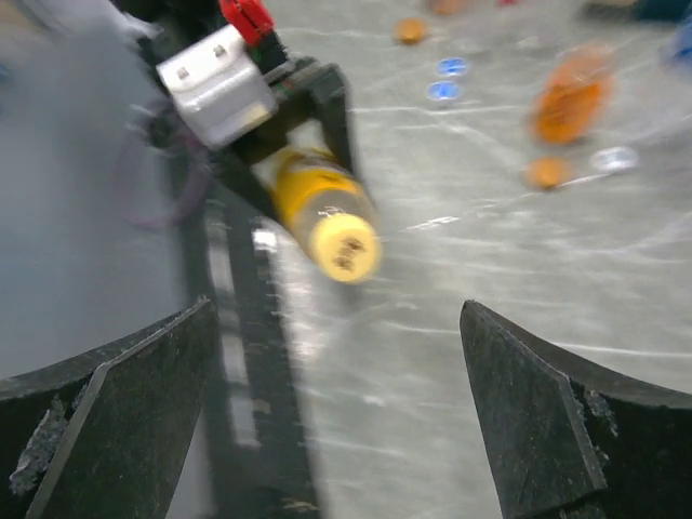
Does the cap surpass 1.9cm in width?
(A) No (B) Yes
B
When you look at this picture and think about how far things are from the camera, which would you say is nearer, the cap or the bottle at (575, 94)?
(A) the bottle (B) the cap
B
